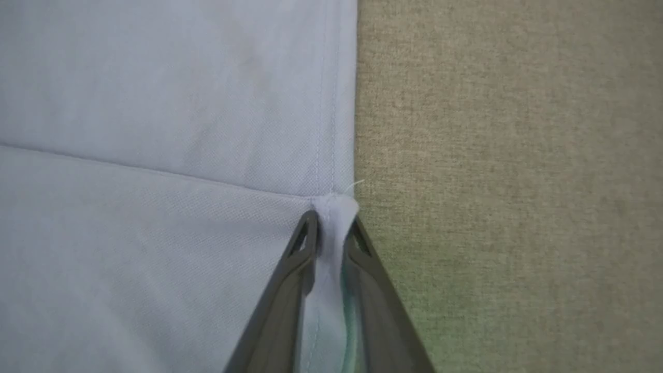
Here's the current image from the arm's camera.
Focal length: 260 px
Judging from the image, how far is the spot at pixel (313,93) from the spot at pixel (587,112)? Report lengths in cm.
14.3cm.

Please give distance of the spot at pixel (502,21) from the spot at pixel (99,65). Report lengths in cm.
20.4cm.

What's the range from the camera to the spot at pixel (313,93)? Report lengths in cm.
11.6cm.

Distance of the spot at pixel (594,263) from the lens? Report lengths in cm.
11.5cm.

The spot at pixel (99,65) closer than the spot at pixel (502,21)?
Yes.

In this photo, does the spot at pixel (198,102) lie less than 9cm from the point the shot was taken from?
No.

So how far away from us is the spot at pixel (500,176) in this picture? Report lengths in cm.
11.8cm.

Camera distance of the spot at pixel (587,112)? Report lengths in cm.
12.8cm.

